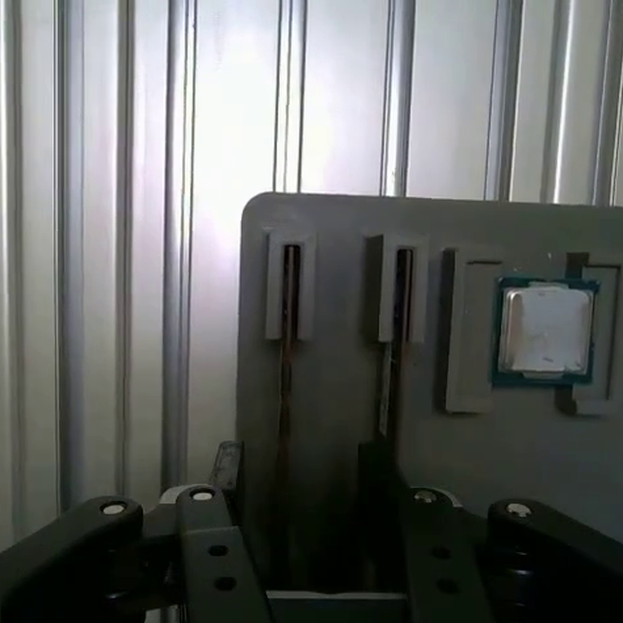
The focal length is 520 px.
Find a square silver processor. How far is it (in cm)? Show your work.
Position in the image: (547, 318)
Edge pixels: (542, 374), (549, 284)
Size in pixels = √((549 - 542)² + (374 - 284)²) = 90 px
Actual size ≈ 3.1 cm
Distance from the camera = focal length × actual size / size in pixels = 520 × 3.1 / 90 = 17.9 cm
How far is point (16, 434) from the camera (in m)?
0.193
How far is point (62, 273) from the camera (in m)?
0.188
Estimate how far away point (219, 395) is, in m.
0.192
